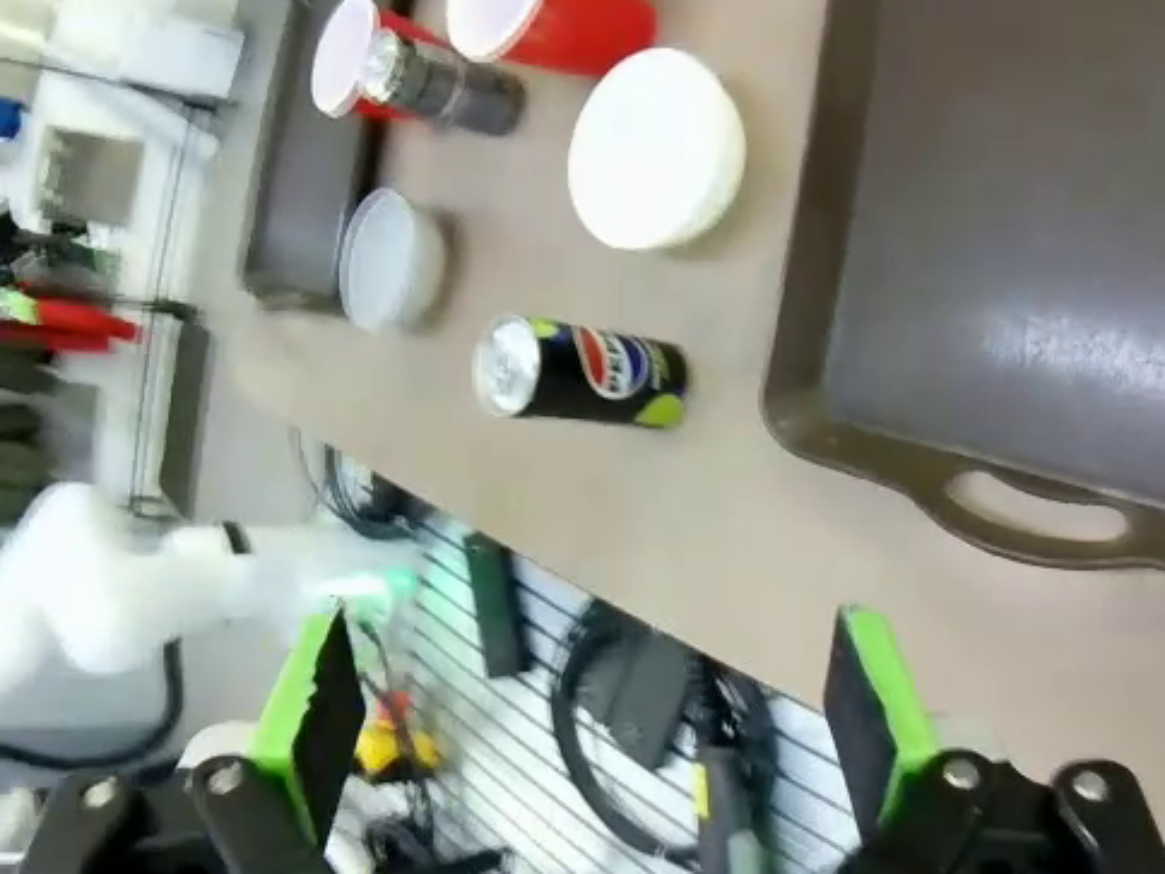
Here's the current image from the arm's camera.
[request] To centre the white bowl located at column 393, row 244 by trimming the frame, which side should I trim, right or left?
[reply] Right.
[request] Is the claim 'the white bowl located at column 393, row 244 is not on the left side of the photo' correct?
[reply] No.
